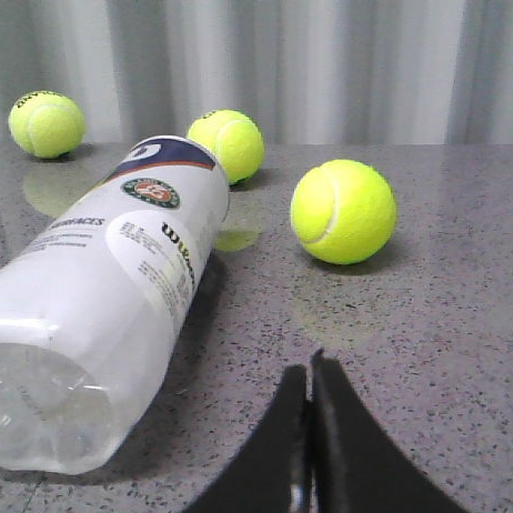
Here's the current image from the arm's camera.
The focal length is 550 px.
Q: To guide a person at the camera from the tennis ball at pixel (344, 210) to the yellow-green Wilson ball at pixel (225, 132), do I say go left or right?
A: Left.
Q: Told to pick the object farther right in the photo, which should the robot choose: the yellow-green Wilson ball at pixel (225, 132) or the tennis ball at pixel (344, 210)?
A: The tennis ball.
